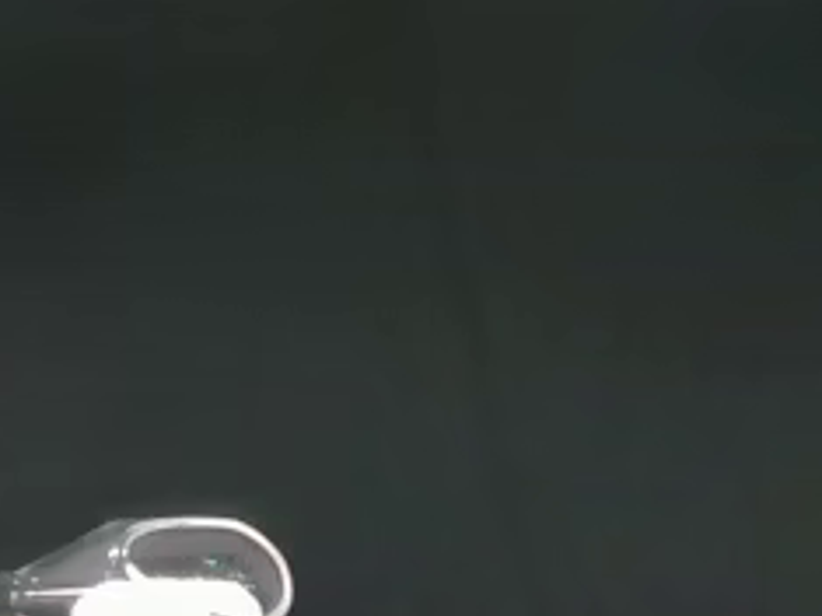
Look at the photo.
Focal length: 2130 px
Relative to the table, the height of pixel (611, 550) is 0 inches.
